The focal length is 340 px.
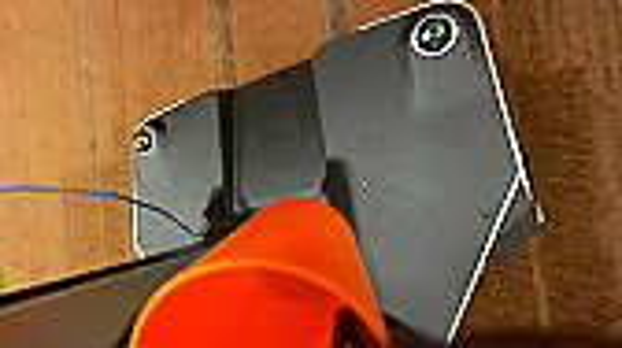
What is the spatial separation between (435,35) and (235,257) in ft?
1.370

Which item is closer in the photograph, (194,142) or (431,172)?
(431,172)

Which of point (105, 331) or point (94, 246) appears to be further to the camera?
point (94, 246)

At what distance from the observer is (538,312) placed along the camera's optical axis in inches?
24.24

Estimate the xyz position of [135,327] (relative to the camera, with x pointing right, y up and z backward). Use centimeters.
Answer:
(-5.8, -5.1, -11.0)

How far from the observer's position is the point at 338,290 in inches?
3.85

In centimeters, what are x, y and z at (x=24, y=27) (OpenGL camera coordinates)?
(-113.9, 58.4, -132.5)

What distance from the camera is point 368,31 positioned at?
1.533 feet

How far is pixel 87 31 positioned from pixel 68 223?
68.6 centimetres

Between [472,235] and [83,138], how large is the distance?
1.267 metres

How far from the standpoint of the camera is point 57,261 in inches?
48.29

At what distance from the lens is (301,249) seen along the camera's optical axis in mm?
116

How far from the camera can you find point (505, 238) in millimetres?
375

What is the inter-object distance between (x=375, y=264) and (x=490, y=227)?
5.78 inches

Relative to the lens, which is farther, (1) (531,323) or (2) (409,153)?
(1) (531,323)

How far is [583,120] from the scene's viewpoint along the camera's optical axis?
59.2 centimetres

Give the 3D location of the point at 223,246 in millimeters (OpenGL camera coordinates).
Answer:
(-34, -28, -131)

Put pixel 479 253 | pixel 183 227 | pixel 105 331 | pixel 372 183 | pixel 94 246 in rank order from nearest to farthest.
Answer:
pixel 105 331 → pixel 479 253 → pixel 372 183 → pixel 183 227 → pixel 94 246

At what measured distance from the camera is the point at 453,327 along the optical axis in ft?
1.216

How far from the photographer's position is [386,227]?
441 millimetres

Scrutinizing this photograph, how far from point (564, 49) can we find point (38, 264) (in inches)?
68.52

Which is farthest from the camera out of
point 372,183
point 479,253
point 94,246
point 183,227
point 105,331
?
point 94,246

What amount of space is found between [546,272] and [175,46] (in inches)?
42.04
